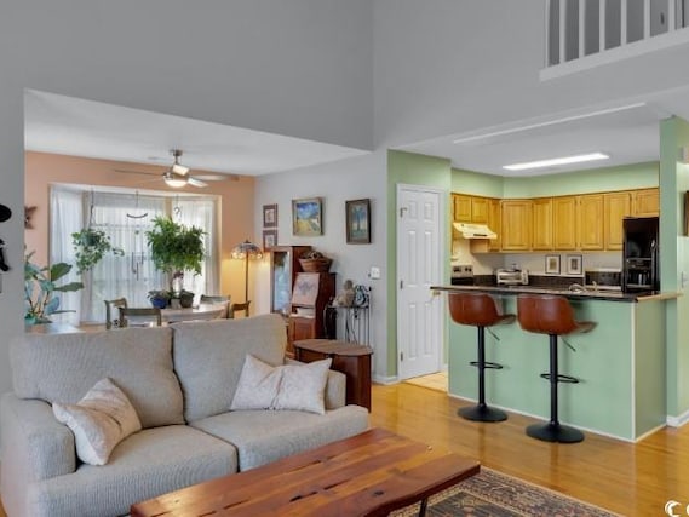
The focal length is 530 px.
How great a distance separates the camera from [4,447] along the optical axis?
2.63m

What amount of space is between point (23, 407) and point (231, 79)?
10.4ft

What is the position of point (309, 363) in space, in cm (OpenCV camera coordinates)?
(-22, 66, 331)

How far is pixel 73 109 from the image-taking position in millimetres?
4125

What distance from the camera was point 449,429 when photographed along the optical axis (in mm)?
4144

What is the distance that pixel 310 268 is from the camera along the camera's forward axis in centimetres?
624

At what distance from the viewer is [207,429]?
2.77 meters

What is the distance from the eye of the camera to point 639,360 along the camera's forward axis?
3.93 meters

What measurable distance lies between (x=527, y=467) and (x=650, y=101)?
2697mm

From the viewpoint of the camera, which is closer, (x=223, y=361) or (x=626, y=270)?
(x=223, y=361)

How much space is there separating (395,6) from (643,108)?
2.78 m

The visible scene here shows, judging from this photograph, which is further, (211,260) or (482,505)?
(211,260)

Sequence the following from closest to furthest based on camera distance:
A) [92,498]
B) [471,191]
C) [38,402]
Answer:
[92,498]
[38,402]
[471,191]

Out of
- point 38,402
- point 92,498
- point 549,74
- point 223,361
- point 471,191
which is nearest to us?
point 92,498

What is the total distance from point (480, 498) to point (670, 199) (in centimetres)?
286

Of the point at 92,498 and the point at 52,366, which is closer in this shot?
the point at 92,498

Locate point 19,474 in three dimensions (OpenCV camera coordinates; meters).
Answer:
(-1.41, 0.93, 2.31)

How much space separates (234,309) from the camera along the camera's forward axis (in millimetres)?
5511

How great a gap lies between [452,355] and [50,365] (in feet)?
11.4

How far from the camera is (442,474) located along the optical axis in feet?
7.11

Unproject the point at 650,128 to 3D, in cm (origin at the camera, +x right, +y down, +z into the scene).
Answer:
(267, -113, 462)

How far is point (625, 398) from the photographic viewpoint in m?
3.87

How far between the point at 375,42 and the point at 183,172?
8.17 ft
